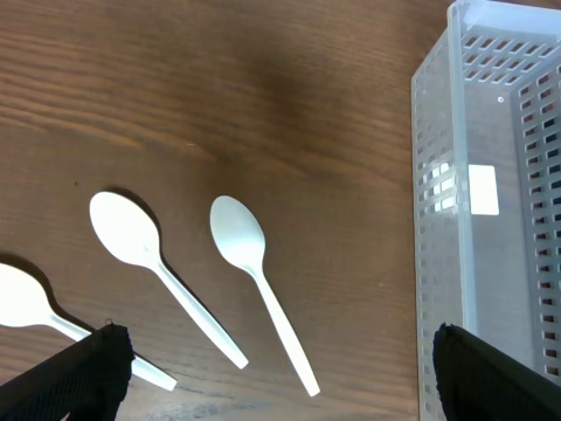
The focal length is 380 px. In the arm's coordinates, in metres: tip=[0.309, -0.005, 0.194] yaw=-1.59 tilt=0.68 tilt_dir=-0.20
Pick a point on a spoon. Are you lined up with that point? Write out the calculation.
Spoon: pixel (235, 227)
Where the gripper would land, going straight down: (238, 309)
Offset right in the image: about -0.004 m
Offset up in the image: about 0.063 m
Image right, in the arm's axes = (cos(yaw), sin(yaw)) = (cos(-1.59), sin(-1.59)) = (-0.019, -1.000)
Image up, in the arm's axes = (-sin(yaw), cos(yaw)) = (1.000, -0.019)
Move = offset right * image right + offset up * image up = -0.004 * (-0.019, -1.000) + 0.063 * (1.000, -0.019) = (0.063, 0.003) m
Target = tip + move = (0.309, -0.005) + (0.063, 0.003) = (0.372, -0.002) m
Distance to move = sqrt(0.063^2 + 0.003^2) = 0.063 m
Lined up (within 0.02 m)? 0.063 >= 0.02, so no
